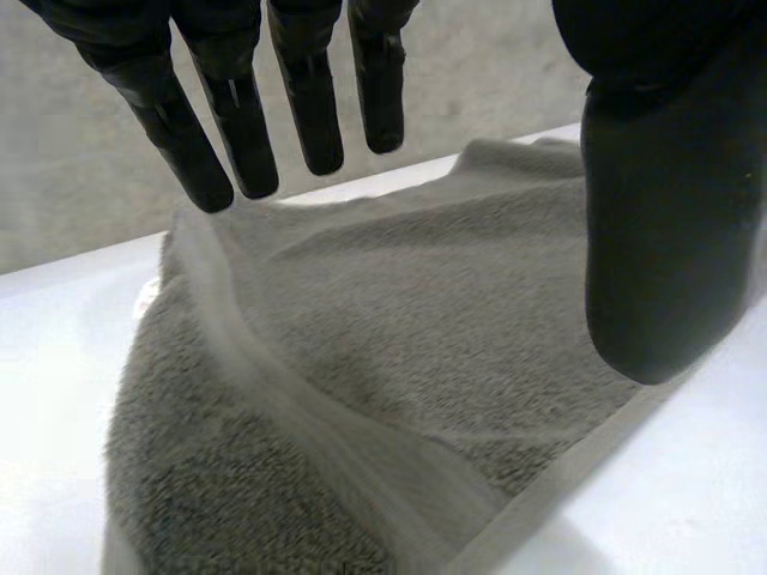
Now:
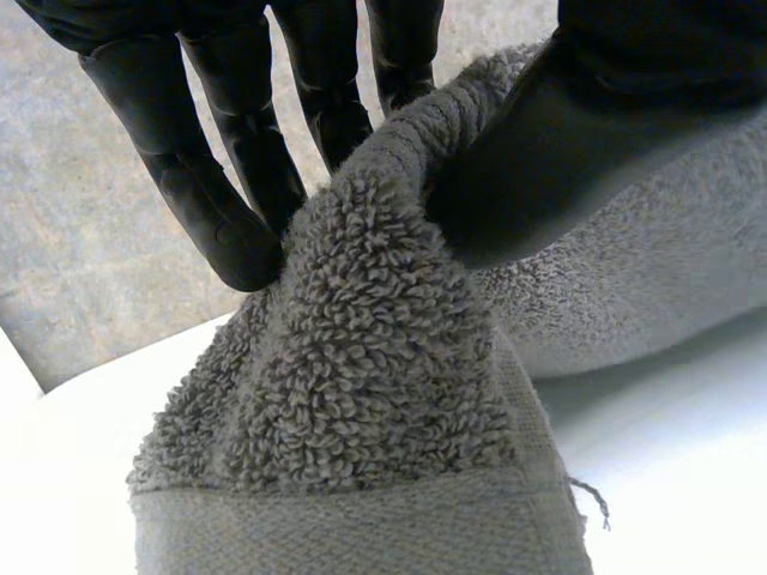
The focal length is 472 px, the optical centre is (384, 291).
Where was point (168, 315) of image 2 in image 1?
[79, 231]
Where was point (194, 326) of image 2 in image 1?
[108, 246]
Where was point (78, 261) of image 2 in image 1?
out of view
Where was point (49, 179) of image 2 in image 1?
out of view
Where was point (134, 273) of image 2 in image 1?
[43, 180]
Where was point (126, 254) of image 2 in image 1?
[34, 157]
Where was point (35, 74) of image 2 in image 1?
out of view
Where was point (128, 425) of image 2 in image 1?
[25, 330]
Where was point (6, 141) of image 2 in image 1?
out of view
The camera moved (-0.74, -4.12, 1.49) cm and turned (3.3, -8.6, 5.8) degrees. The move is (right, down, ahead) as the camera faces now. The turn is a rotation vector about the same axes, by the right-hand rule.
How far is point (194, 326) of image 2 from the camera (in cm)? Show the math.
In image 1: (108, 246)
Lens distortion: small
Corrected for the turn = (108, 246) rotated by (-3.3, 8.6, -5.8) degrees = (195, 298)
Shift in y = 298 − 326 = -28 px
Pixels from centre = 298 − 291 = 7 px
Depth = (focal length × move down − pixels from centre × move ahead) / shift = (472 × (-4.12) − 7 × 1.49) / (-28) = (-1944.64 − 10.43) / (-28) = -1955.07 / (-28) = 69.8 cm
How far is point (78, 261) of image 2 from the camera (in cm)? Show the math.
In image 1: out of view, so can't triangulate
Depth by eye ≈ 62.4 cm
